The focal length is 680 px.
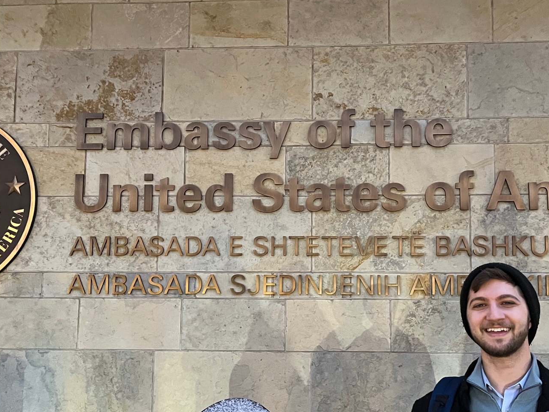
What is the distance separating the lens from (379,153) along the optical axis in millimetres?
4550

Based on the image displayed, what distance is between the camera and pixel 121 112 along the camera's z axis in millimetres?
4788

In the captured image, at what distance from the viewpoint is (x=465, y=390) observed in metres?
2.34

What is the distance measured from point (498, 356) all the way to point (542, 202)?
2421 mm

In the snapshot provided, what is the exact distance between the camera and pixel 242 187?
460 cm

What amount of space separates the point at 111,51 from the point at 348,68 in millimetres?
1676

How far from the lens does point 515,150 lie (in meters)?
4.46

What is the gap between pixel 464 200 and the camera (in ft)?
14.4

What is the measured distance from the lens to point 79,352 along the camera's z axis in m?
4.47

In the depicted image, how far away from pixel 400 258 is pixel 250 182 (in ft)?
3.69

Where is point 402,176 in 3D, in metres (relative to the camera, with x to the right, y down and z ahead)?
(0.85, -0.20, 4.50)

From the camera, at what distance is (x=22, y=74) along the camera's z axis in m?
4.91

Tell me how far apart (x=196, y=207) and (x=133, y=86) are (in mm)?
990

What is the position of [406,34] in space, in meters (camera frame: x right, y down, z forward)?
(0.91, -1.17, 4.70)

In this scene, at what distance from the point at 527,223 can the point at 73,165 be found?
308cm

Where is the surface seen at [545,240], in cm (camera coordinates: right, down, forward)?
(175, 22, 431)

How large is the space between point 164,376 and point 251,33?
2425 mm

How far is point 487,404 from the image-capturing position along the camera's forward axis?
2266mm
